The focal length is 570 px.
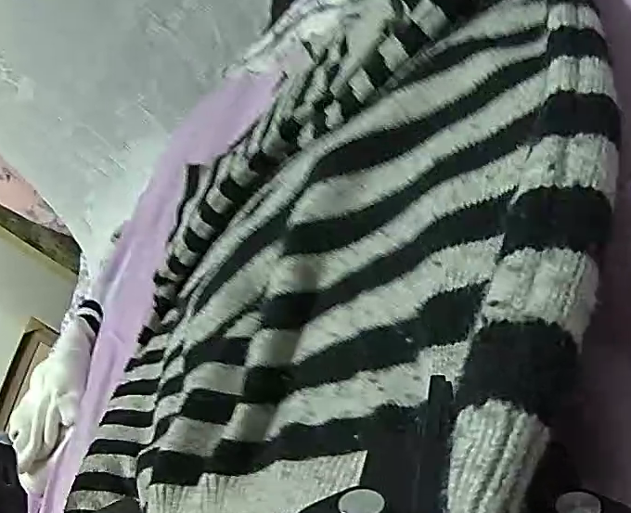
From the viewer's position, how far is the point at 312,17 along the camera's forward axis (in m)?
0.612

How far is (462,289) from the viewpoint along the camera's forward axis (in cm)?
14.4

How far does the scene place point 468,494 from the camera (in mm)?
78

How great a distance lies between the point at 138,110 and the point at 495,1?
3.517ft

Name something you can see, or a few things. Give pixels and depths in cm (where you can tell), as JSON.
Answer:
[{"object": "white sock", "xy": [48, 408], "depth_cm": 66.1}, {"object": "sweater", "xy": [392, 213]}]

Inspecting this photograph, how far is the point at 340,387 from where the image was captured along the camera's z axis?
0.572 ft

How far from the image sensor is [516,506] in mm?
76

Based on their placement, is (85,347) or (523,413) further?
(85,347)

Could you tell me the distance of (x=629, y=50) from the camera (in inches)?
5.80

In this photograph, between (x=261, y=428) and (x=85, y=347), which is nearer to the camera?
(x=261, y=428)

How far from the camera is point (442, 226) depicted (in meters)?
0.166

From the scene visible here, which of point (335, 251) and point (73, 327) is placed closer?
point (335, 251)

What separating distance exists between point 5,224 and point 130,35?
4.577 feet

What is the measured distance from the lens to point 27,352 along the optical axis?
1968 millimetres

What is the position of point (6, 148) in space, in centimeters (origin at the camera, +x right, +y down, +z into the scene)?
(-86.8, -27.6, 138.0)

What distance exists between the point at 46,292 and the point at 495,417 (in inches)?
91.51

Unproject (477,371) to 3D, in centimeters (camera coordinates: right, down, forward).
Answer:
(2.6, 1.9, 8.9)

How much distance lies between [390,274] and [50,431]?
0.641m
